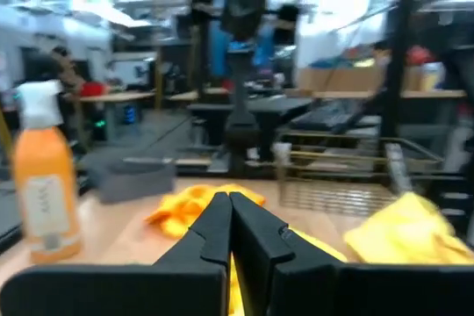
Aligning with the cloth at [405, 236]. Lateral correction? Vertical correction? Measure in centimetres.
Right 25.6cm and down 16.4cm
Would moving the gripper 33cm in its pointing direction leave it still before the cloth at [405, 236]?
Nope
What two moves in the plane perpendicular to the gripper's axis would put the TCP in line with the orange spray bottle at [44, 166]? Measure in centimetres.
Left 22.6cm and down 8.4cm
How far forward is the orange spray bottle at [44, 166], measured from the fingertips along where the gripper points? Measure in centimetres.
Approximately 26.3cm
